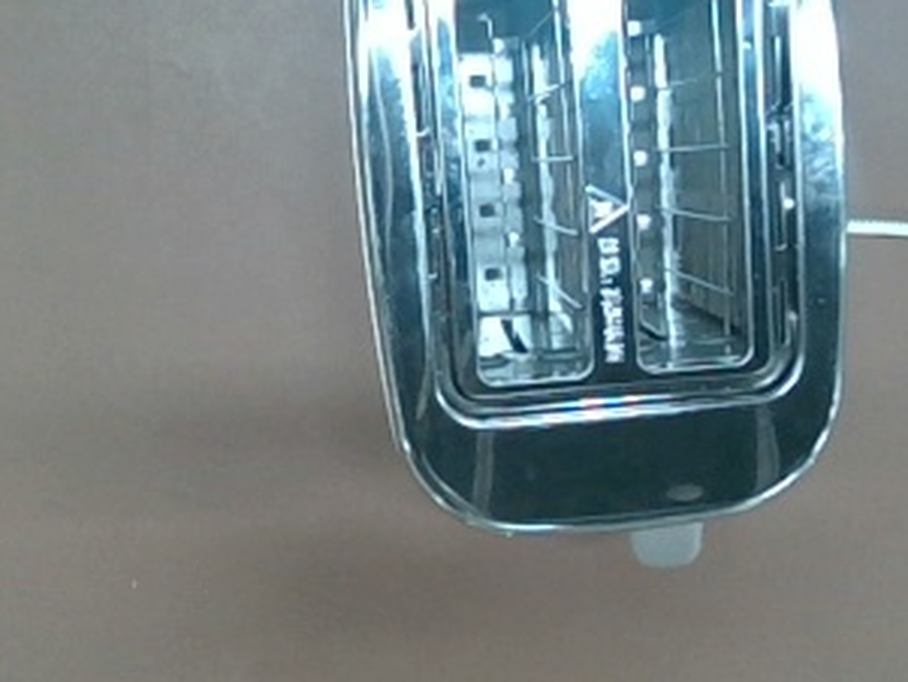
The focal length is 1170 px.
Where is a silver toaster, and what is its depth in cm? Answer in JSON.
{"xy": [595, 122], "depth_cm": 37.0}
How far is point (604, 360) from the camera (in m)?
0.380
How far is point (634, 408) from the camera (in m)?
0.378
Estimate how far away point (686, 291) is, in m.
0.464
